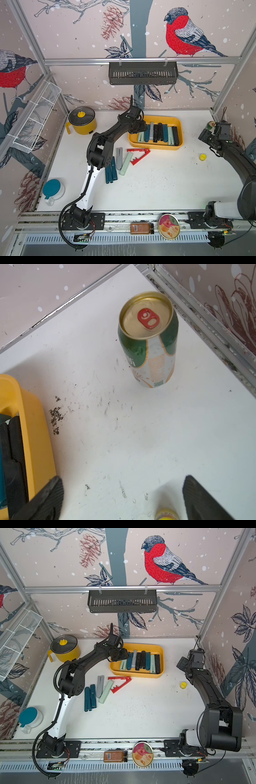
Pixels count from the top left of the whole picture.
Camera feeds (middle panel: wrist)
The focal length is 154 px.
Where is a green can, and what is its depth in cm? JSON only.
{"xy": [149, 339], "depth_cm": 14.6}
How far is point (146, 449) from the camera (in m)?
0.226
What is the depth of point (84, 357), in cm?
30.2
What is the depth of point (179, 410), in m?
0.231
